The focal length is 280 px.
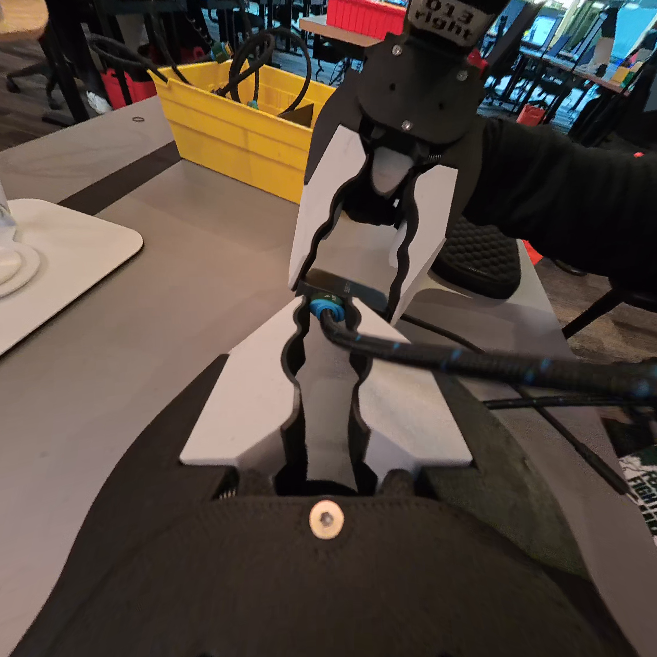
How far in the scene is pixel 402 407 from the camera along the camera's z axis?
7.5 centimetres

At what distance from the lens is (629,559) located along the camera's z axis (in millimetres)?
193

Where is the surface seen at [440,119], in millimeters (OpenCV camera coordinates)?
(66, -123, 162)

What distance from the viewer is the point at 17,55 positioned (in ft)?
8.338

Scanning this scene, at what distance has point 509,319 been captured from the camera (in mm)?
332

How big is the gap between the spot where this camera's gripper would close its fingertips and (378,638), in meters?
0.128

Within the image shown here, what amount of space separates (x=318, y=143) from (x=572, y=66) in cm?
494.3

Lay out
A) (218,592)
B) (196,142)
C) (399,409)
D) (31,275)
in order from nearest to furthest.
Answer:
1. (218,592)
2. (399,409)
3. (31,275)
4. (196,142)

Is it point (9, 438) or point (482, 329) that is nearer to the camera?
point (9, 438)

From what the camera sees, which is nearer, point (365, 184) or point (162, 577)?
point (162, 577)

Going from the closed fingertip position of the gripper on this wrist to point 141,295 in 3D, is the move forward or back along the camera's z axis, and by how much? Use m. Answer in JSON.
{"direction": "forward", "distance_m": 0.110}

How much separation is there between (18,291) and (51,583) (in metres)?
0.227

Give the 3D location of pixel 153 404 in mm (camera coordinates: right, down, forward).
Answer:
(-129, 56, 204)

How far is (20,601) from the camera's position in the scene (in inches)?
5.37

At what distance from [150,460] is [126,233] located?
332 millimetres

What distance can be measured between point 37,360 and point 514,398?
399 millimetres

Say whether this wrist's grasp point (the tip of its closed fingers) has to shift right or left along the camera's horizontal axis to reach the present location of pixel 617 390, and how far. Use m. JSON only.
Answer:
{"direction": "right", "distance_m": 0.051}

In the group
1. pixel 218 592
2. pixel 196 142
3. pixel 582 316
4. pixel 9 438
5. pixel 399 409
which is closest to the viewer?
pixel 218 592

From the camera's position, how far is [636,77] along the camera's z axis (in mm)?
1911

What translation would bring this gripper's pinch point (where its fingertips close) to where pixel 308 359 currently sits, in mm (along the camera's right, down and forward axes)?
(-18, 44, 98)

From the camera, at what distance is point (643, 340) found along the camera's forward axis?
59.99 inches

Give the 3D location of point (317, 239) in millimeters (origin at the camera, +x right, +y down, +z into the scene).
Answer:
(-7, -57, 176)

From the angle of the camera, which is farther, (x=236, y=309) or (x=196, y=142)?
(x=196, y=142)

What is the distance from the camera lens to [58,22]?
1668mm

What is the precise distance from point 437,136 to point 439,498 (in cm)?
18.7

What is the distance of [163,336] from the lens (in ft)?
0.788

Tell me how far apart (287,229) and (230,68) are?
0.308 m
